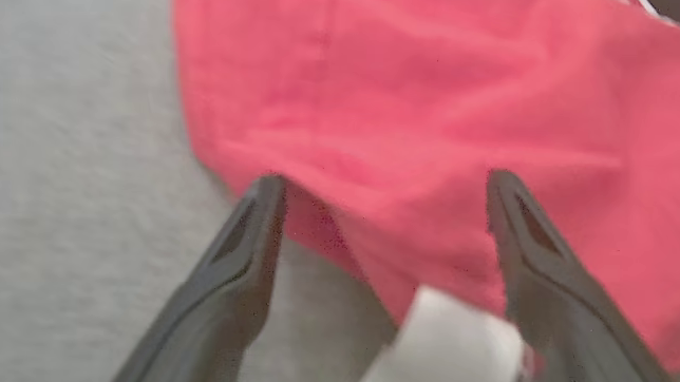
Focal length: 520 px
When point (139,36) and point (606,228) are compared by distance to the camera, the closer is point (606,228).
Seen from the camera, of point (323,198) and point (194,214) the further one is point (194,214).
Looking through the camera, point (284,71) is about 6.4 inches away.
The camera sees point (290,114) at a depth of 6.3 inches.
Measured from the camera, point (490,86) is 6.7 inches away.
As the crow flies, point (606,228) to point (194,214) is 4.8 inches.
As the crow flies, point (323,198) to point (139,36) is 4.4 inches.
